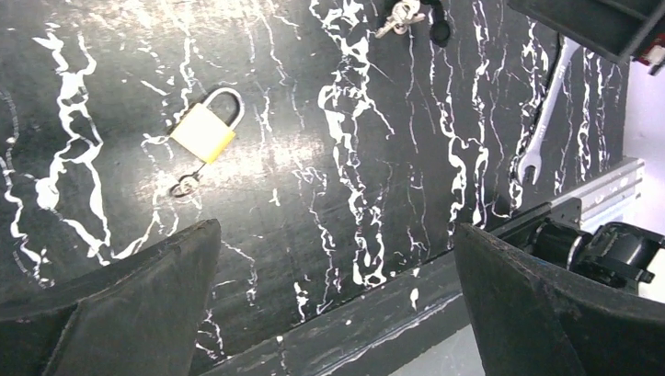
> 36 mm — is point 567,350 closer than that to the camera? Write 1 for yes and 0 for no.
0
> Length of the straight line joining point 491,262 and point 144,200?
256 mm.
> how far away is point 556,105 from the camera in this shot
518 mm.
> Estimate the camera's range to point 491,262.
112 mm.
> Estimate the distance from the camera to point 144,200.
292 mm.
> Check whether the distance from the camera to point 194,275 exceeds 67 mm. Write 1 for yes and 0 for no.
1
